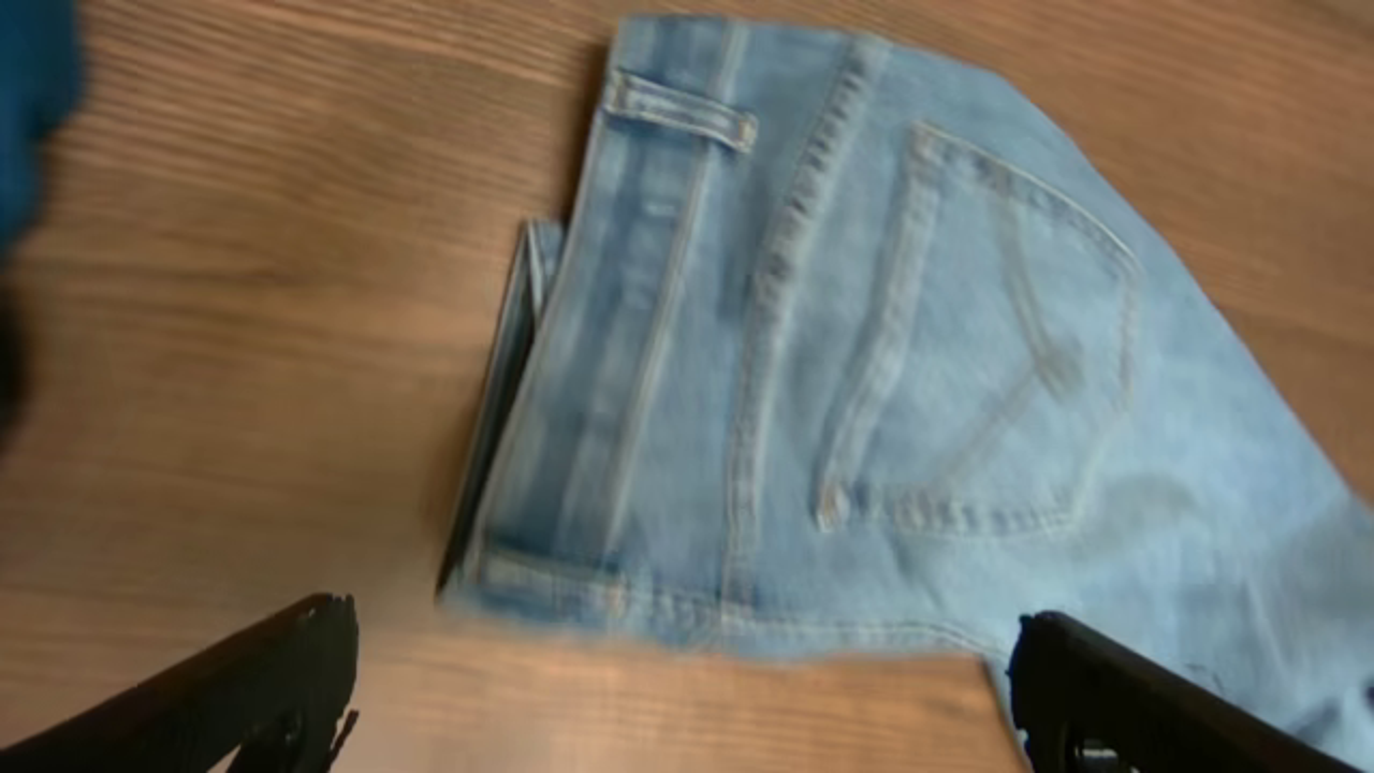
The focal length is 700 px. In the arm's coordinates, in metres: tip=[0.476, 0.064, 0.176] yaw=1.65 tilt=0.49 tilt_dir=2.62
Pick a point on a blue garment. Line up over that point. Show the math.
Blue garment: at (904, 419)
Spot straight below the gripper: (567, 468)
Error right in the picture ≈ 0.115 m
Error up in the picture ≈ 0.014 m
Picture right, in the arm's axes = (cos(yaw), sin(yaw)) = (cos(1.65), sin(1.65)) = (-0.079, 0.997)
Picture up, in the arm's axes = (-sin(yaw), cos(yaw)) = (-0.997, -0.079)
Move = error right × picture right + error up × picture up = 0.115 × (-0.079, 0.997) + 0.014 × (-0.997, -0.079) = (-0.023, 0.114) m
Target = tip + move = (0.476, 0.064) + (-0.023, 0.114) = (0.453, 0.178) m
Length of the move = √((-0.023)² + 0.114²) = 0.116 m
Lined up before moving (within 0.02 m)? 0.116 ≥ 0.02, so no
